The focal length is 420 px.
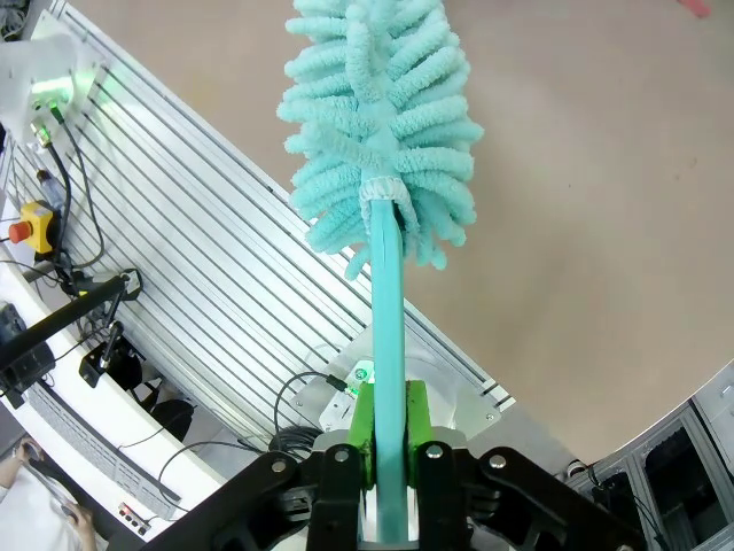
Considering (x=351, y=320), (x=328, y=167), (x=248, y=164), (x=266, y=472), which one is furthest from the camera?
(x=351, y=320)

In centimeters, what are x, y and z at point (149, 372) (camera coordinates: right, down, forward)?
(-42.0, 17.1, 71.8)

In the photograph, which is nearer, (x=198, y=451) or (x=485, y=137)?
(x=485, y=137)

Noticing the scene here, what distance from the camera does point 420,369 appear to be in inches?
21.50

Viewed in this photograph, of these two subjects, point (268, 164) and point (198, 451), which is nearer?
point (268, 164)

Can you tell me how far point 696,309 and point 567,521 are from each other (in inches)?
14.80

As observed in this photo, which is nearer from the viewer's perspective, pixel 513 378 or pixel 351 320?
pixel 513 378

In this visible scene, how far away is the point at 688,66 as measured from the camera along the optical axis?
239 millimetres

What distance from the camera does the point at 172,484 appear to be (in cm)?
68.2

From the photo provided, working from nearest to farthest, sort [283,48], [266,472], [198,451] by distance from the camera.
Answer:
[266,472], [283,48], [198,451]

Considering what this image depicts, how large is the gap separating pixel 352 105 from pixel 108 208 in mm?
649

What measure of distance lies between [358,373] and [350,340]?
48 millimetres

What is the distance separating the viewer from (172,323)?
2.147ft

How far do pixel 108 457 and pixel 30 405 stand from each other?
30.1 centimetres

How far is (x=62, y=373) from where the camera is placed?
0.657 meters

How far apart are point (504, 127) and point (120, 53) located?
568 millimetres

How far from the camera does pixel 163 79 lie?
0.349 metres

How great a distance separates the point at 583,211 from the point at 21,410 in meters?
1.264

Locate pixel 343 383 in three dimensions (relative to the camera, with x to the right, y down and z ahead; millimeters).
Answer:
(-31, 137, 557)

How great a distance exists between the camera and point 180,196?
55.8 cm

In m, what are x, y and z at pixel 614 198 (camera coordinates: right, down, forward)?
(0.212, -0.074, 0.305)

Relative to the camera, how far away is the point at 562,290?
13.69 inches

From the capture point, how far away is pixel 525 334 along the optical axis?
14.63 inches
